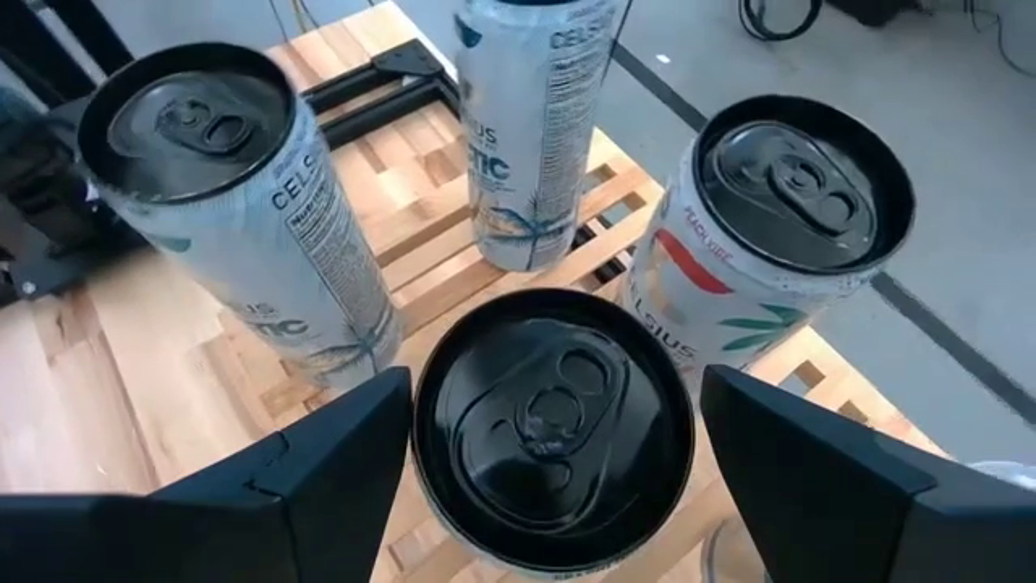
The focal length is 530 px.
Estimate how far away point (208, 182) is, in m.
0.127
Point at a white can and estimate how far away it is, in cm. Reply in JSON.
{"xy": [227, 193], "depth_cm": 12.6}
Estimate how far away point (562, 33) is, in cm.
16.2
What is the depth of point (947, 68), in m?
1.812
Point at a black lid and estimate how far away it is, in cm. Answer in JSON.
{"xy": [556, 412], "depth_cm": 11.2}
